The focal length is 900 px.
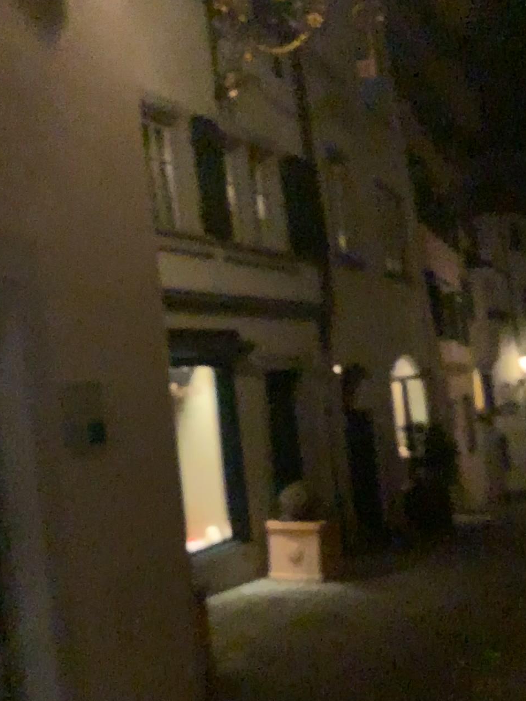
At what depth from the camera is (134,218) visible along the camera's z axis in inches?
181

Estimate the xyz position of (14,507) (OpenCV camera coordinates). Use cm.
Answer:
(-99, 63, 352)

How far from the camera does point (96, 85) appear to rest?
4321mm

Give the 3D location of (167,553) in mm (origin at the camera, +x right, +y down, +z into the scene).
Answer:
(-475, 1014, 4418)

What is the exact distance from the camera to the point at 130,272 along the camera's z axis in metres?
4.47

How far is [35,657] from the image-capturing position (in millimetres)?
3481

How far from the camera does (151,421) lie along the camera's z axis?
174 inches

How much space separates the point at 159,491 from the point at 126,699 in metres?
0.98

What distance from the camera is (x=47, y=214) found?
3722mm

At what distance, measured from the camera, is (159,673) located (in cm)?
419

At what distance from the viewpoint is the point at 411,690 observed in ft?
15.8

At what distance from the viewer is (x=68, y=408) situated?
371 centimetres

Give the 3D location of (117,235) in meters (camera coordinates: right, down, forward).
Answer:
(-0.71, -0.56, 4.37)
